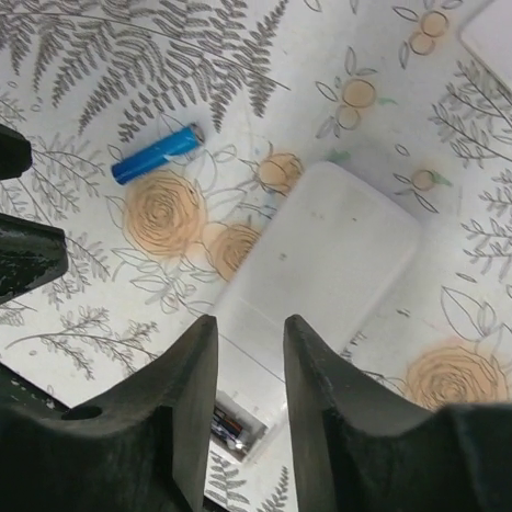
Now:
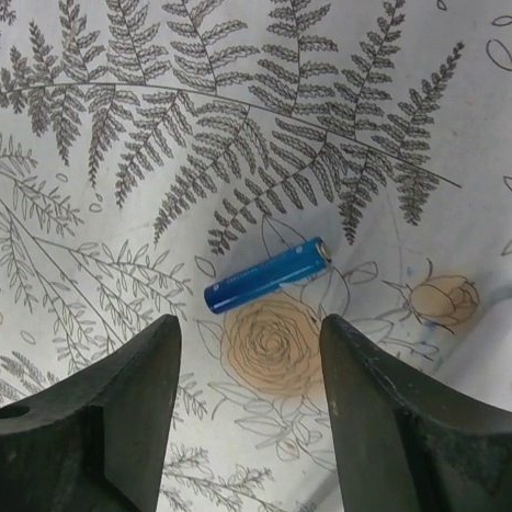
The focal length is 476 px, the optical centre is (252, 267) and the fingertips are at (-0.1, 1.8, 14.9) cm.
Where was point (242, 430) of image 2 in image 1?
[136, 288]
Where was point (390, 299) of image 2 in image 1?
[244, 173]
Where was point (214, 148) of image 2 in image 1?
[126, 62]
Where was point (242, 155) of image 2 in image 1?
[146, 67]
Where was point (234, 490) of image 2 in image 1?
[126, 344]
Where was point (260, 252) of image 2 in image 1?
[155, 140]
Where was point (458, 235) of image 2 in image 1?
[289, 123]
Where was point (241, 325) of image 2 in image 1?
[138, 199]
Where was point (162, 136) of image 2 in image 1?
[90, 53]
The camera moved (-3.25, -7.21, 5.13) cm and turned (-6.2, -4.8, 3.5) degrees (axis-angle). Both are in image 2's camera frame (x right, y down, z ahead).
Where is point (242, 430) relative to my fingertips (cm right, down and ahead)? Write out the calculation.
Same point in image 1: (136, 288)
Lens distortion: small
Corrected for the turn = (136, 288) rotated by (6.2, 4.8, -3.5) degrees = (177, 242)
Disparity in y = 242 - 430 = -188 px
Pixels from centre = 242 - 267 = -25 px
Depth = (focal length × move down - pixels from centre × move ahead) / disparity = (476 × (-7.21) - (-25) × 5.13) / (-188) = (-3431.96 - (-128.25)) / (-188) = -3303.71 / (-188) = 17.6 cm
Right of the camera = (x - centre x) × depth / focal length = (242 - 252) × 17.6 / 476 = -0.4 cm
Down from the camera = (y - centre y) × depth / focal length = (430 - 267) × 17.6 / 476 = 6.0 cm
Offset = (right, down, depth) - fingertips = (-0.4, 6.0, 17.6) - (-0.1, 1.8, 14.9) = (-0.3, 4.2, 2.7) cm
Would closing now pinch that exact spot? no
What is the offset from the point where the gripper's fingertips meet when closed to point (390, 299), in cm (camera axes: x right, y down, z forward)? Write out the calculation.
Same point in image 1: (244, 173)
Lens distortion: small
Corrected for the turn = (244, 173) rotated by (6.2, 4.8, -3.5) degrees = (277, 117)
Disparity in y = 117 - 299 = -182 px
Pixels from centre = 117 - 267 = -150 px
Depth = (focal length × move down - pixels from centre × move ahead) / disparity = (476 × (-7.21) - (-150) × 5.13) / (-182) = (-3431.96 - (-769.5)) / (-182) = -2662.46 / (-182) = 14.6 cm
Right of the camera = (x - centre x) × depth / focal length = (390 - 252) × 14.6 / 476 = 4.2 cm
Down from the camera = (y - centre y) × depth / focal length = (299 - 267) × 14.6 / 476 = 1.0 cm
Offset = (right, down, depth) - fingertips = (4.2, 1.0, 14.6) - (-0.1, 1.8, 14.9) = (4.3, -0.8, -0.3) cm
Would closing now pinch that exact spot? maybe
